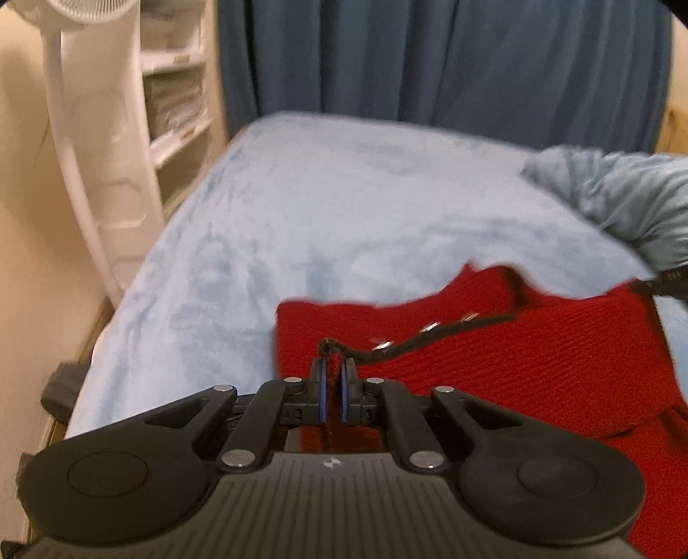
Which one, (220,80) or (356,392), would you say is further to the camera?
(220,80)

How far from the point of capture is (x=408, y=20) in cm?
75.7

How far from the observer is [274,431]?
0.07 meters

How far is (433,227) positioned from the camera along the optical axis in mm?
477

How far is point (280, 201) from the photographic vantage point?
49.7cm

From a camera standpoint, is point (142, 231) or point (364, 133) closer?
point (142, 231)

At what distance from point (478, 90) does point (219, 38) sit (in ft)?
3.01

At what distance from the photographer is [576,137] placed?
0.96m

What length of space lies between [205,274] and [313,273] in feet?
0.41

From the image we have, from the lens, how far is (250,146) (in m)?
0.72

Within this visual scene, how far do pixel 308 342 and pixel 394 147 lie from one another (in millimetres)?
709

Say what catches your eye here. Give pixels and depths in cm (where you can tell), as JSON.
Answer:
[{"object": "dark blue curtain", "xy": [430, 56], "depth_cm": 85.6}, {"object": "light blue bed blanket", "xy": [344, 214], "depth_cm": 48.1}, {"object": "crumpled pale blue cloth", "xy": [623, 194]}, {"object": "red knit garment", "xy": [516, 365]}, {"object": "white fan stand", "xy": [86, 150], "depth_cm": 53.0}]

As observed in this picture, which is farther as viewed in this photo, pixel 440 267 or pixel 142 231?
pixel 142 231

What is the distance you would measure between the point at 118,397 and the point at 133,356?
4.5 centimetres

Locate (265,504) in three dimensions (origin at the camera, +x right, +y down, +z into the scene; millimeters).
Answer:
(-12, 39, 47)

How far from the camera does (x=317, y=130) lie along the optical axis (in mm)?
846

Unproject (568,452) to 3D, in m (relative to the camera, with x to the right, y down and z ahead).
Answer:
(0.054, 0.038, 0.052)

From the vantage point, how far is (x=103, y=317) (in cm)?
77.2
